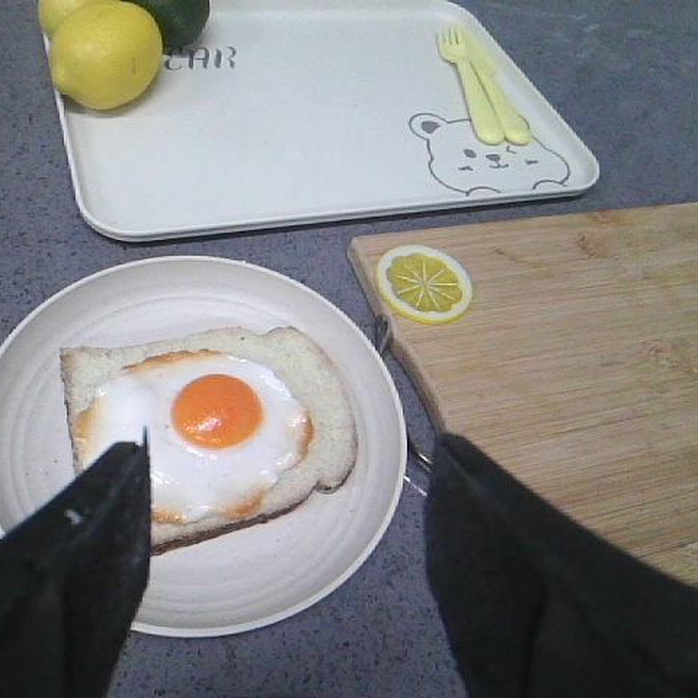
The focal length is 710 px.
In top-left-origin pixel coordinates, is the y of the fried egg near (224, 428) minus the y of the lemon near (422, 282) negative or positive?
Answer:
positive
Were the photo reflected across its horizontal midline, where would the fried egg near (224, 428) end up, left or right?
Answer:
left
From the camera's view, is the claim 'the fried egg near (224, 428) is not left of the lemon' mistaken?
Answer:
yes
